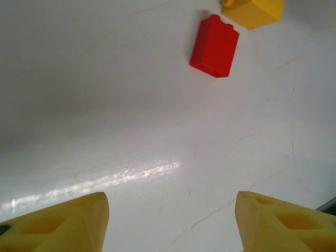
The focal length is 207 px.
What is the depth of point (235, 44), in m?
0.171
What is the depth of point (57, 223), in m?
0.072
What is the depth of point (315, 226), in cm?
6.3
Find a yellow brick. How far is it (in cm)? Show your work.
Pixel: (253, 10)
Opposite edges: (224, 14), (282, 14)
Apparent span = 282 - 224 = 58 px
Actual span ≈ 4.7 cm
Distance from the camera = focal length · actual span / apparent span = 207 · 4.7 / 58 = 16.8 cm
